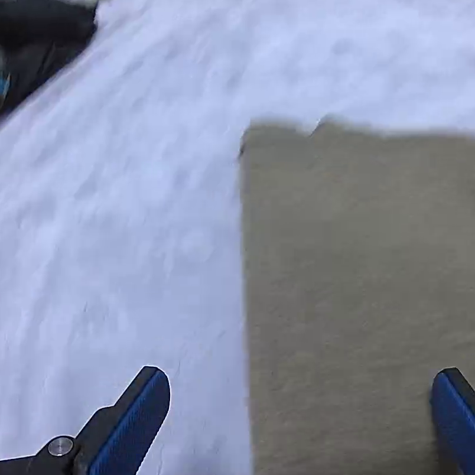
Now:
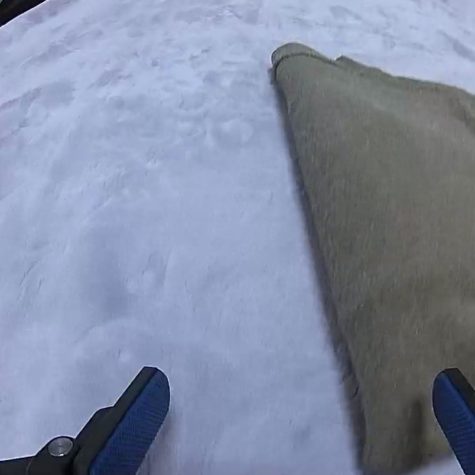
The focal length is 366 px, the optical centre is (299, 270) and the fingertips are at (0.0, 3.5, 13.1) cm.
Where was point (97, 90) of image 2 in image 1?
[75, 204]
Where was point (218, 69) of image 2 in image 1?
[188, 163]
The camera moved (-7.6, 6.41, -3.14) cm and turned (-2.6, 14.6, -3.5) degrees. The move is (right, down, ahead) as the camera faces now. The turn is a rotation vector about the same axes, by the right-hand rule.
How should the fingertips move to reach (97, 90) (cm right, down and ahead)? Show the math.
Match in image 1: (75, 204)
Lens distortion: large, but it mostly cancels out here
Corrected for the turn = (75, 204) rotated by (2.6, -14.6, 3.5) degrees = (-78, 149)
Disparity in x = -78 − 97 = -175 px
Pixels from centre = -78 − 299 = -377 px
Depth = (focal length × move right − pixels from centre × move ahead) / disparity = (366 × (-7.6) − (-377) × (-3.14)) / (-175) = (-2781.6 − 1183.78) / (-175) = -3965.38 / (-175) = 22.7 cm
Right of the camera ≈ -15.7 cm
Down from the camera ≈ -14.1 cm
Offset = (right, down, depth) − fingertips = (-15.7, -14.1, 22.7) − (0.0, 3.5, 13.1) = (-15.7, -17.6, 9.6) cm
Is that point where the fingertips would close? no
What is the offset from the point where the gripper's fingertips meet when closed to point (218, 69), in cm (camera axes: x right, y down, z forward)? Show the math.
Match in image 1: (188, 163)
Lens distortion: large, but it mostly cancels out here
Corrected for the turn = (188, 163) rotated by (2.6, -14.6, 3.5) degrees = (81, 120)
Disparity in x = 81 − 218 = -137 px
Pixels from centre = 81 − 299 = -218 px
Depth = (focal length × move right − pixels from centre × move ahead) / disparity = (366 × (-7.6) − (-218) × (-3.14)) / (-137) = (-2781.6 − 684.52) / (-137) = -3466.12 / (-137) = 25.3 cm
Right of the camera ≈ -6.4 cm
Down from the camera ≈ -16.0 cm
Offset = (right, down, depth) − fingertips = (-6.4, -16.0, 25.3) − (0.0, 3.5, 13.1) = (-6.4, -19.5, 12.2) cm
Is that point where the fingertips would close? no
